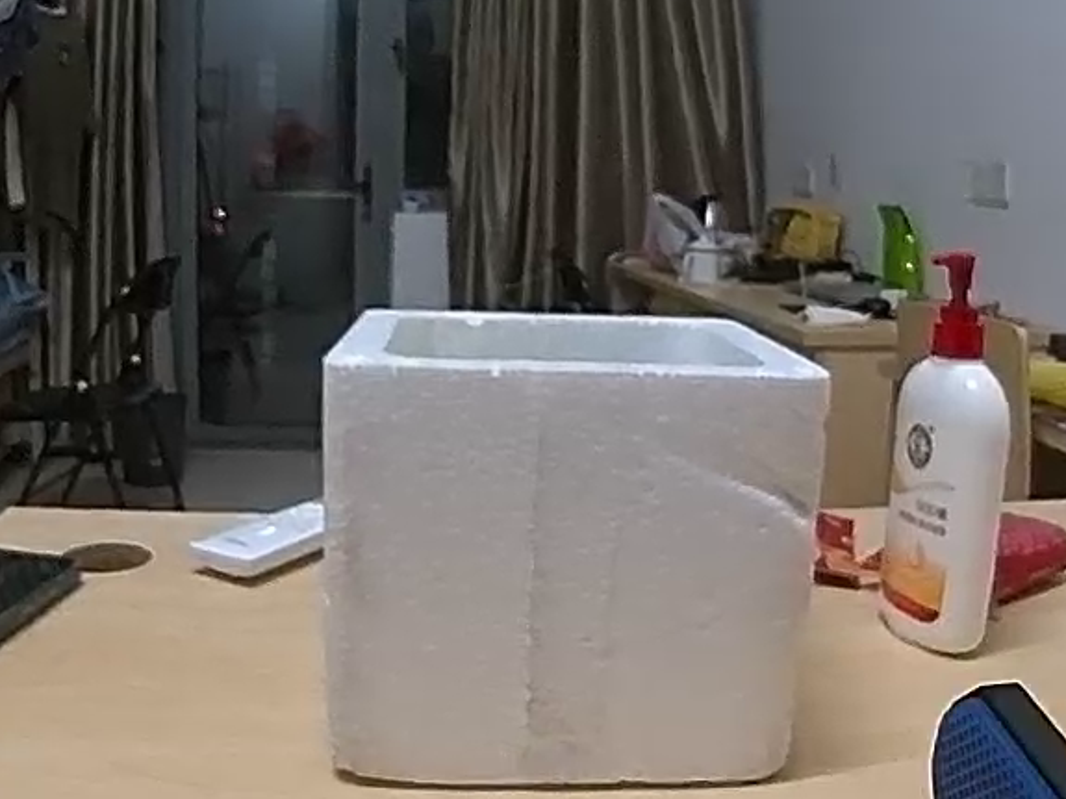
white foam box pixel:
(562, 549)
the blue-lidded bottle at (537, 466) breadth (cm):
No blue-lidded bottle in this image.
